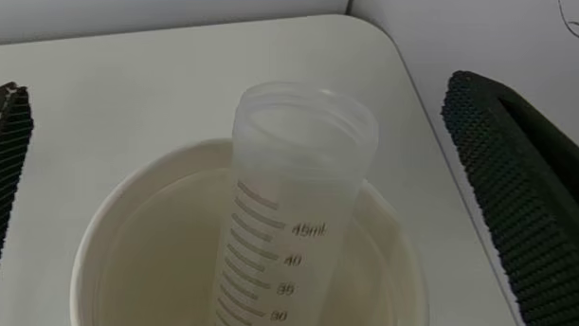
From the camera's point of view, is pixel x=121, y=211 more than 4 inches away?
yes

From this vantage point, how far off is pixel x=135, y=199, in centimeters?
It's 14.9 centimeters away.

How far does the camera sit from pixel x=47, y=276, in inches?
I'd say 8.9 inches.

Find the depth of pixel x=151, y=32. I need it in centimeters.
It's about 30.1 centimeters away.

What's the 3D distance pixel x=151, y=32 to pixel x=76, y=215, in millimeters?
Approximately 107 millimeters.

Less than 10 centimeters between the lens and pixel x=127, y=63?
no

